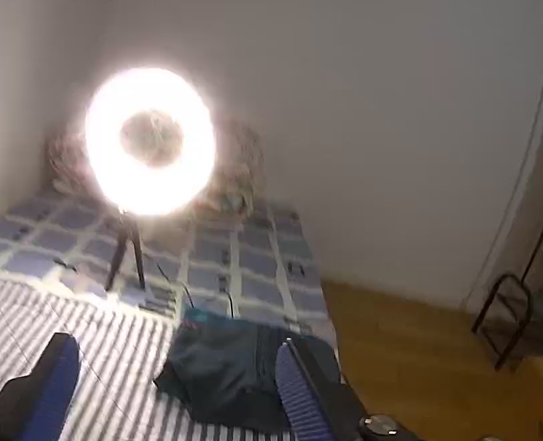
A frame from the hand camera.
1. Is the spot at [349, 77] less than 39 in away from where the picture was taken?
No
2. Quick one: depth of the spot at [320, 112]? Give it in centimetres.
~187.9 cm
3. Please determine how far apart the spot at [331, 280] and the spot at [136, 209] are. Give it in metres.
~1.444 m
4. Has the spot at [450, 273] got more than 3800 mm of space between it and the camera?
No
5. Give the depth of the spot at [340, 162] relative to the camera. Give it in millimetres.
~1963 mm
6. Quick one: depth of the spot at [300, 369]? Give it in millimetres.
~104 mm
